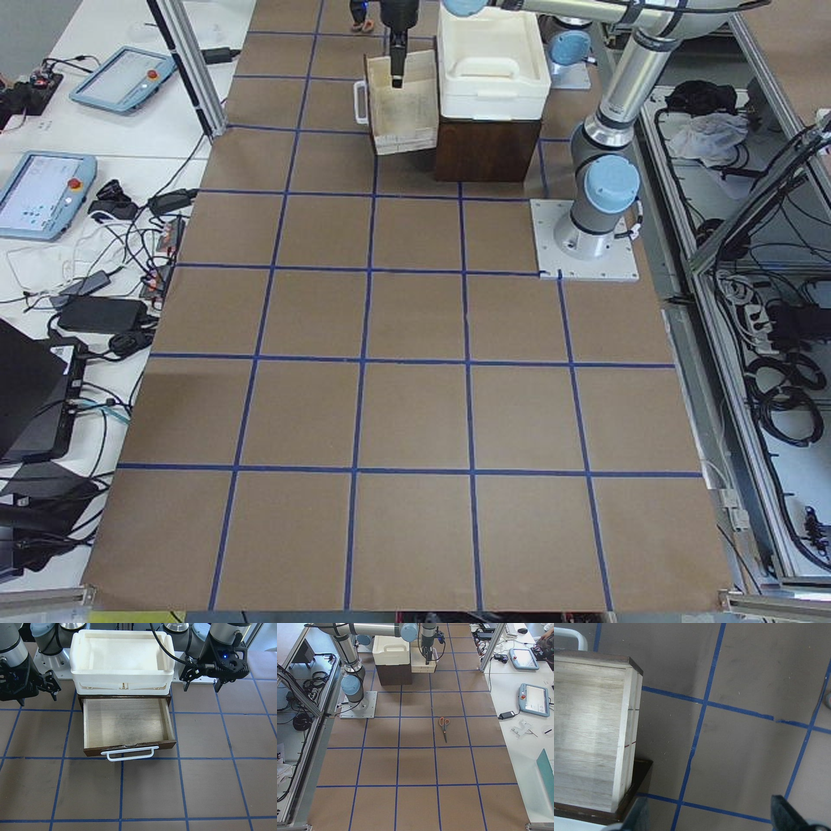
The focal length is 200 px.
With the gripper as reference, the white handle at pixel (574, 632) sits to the left.
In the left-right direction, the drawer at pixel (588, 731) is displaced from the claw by 0.180 metres to the left.
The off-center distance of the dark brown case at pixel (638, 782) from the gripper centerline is 0.108 metres to the left.
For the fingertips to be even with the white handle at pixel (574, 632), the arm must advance 0.133 metres.
